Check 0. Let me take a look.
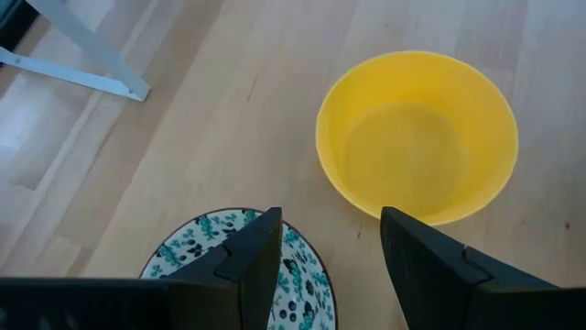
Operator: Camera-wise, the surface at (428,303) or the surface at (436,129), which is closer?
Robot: The surface at (428,303)
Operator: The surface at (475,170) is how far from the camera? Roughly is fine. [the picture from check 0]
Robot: 20 centimeters
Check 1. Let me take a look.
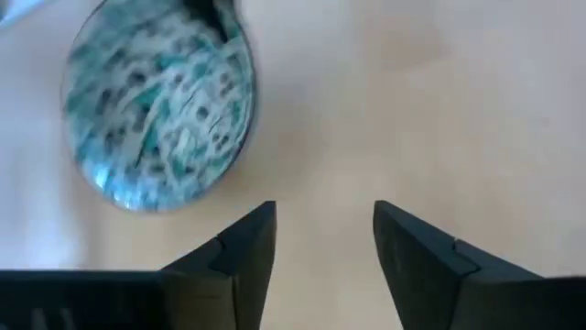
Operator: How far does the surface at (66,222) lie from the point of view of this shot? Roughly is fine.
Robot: 25 centimeters
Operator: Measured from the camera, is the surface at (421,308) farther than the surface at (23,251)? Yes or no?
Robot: No
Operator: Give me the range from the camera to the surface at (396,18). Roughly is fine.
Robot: 19 centimeters
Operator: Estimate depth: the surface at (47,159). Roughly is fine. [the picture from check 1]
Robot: 28 centimeters
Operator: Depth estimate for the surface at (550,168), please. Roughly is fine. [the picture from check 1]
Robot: 15 centimeters
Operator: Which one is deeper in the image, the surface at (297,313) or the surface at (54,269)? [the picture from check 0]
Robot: The surface at (54,269)
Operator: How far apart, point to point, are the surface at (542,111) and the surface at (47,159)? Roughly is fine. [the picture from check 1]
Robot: 38 centimeters
